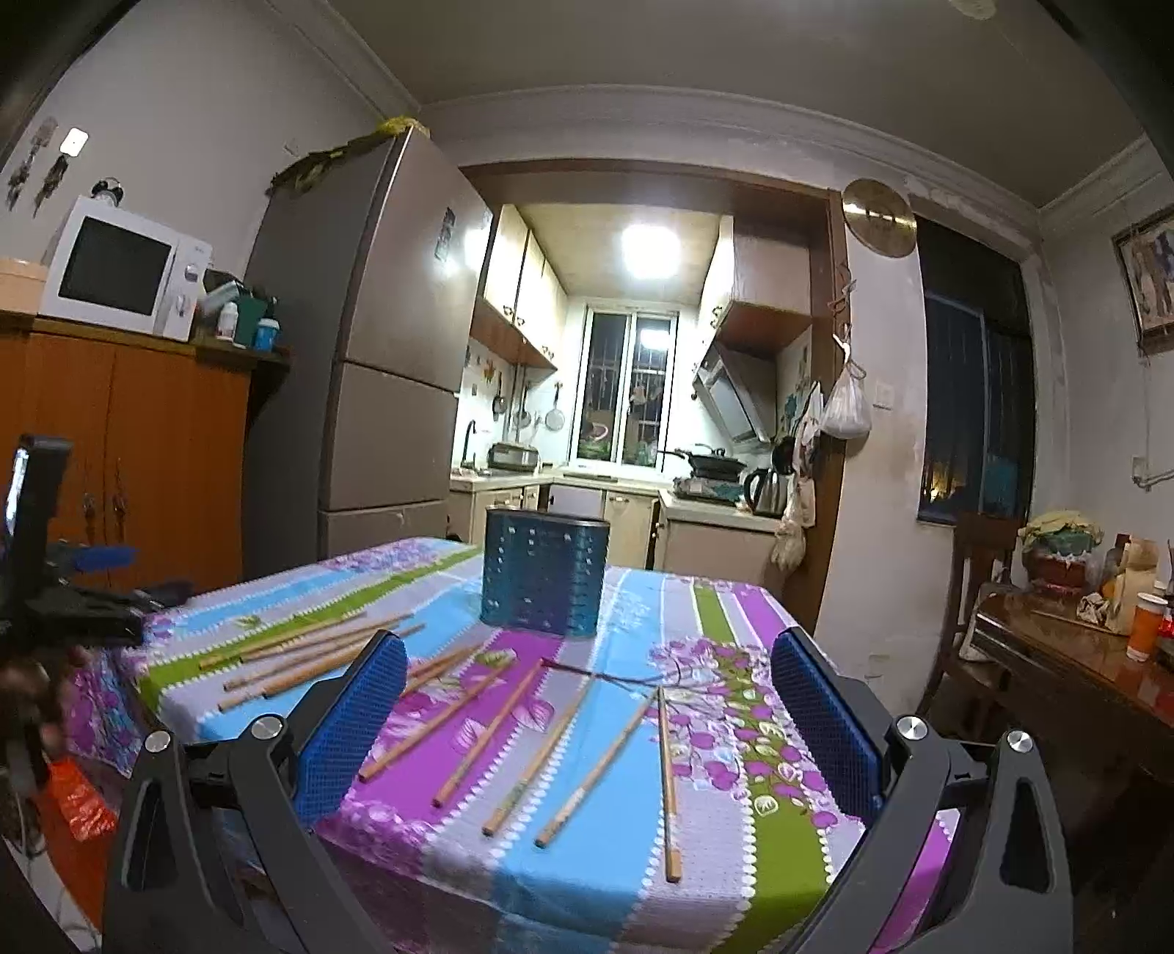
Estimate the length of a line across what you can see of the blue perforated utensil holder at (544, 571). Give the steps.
Physical span: about 14.3 cm
Edges: (484, 565), (603, 580)
Span in pixels = sqrt((603 - 484)^2 + (580 - 565)^2) = 120 px
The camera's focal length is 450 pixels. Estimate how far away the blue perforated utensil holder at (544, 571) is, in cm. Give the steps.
Depth = focal length * physical span / span in pixels = 450 * 14.3 / 120 = 53.6 cm
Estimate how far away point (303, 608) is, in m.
0.465
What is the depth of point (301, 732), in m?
0.068
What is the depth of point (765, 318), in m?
1.767
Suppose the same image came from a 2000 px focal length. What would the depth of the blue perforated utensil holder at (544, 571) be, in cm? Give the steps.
Depth = focal length * physical span / span in pixels = 2000 * 14.3 / 120 = 238.3 cm
